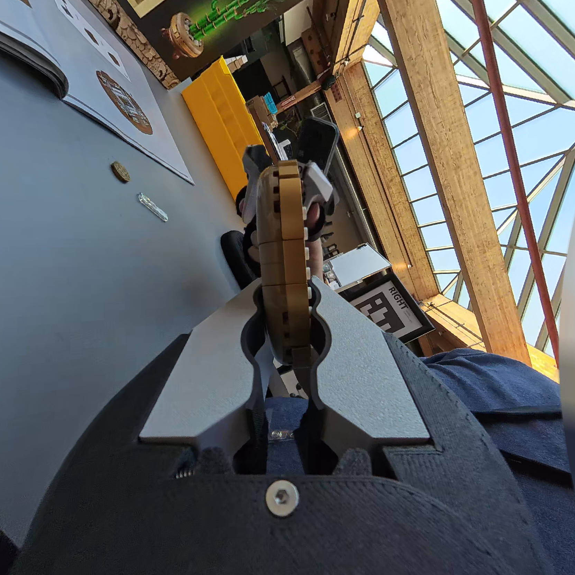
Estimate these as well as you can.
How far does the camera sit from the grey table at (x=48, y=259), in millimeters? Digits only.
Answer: 137
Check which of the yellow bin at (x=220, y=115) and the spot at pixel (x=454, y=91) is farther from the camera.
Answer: spot at pixel (x=454, y=91)
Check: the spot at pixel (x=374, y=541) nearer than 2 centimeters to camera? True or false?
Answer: False.
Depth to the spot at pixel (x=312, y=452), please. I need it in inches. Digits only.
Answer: 9.0
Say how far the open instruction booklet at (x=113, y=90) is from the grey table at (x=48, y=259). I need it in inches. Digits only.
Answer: 9.3
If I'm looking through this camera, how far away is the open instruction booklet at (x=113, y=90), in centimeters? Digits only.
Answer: 28.6
